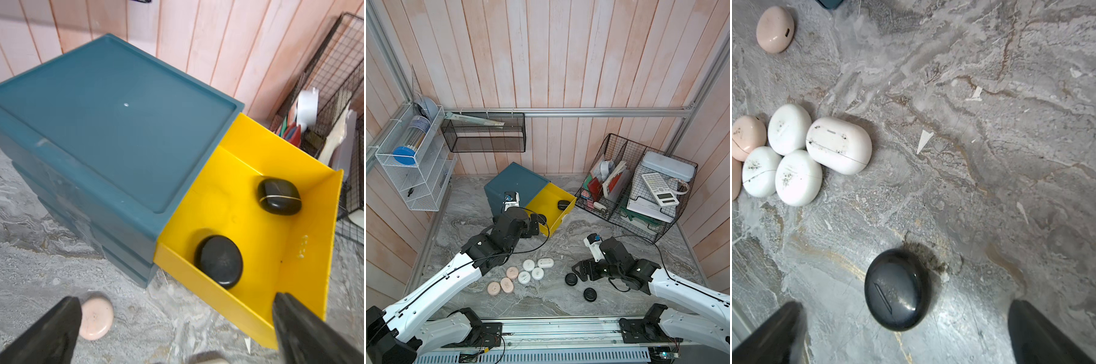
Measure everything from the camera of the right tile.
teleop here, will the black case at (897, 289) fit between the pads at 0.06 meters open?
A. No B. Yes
B.
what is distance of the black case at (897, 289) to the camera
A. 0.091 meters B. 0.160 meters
B.
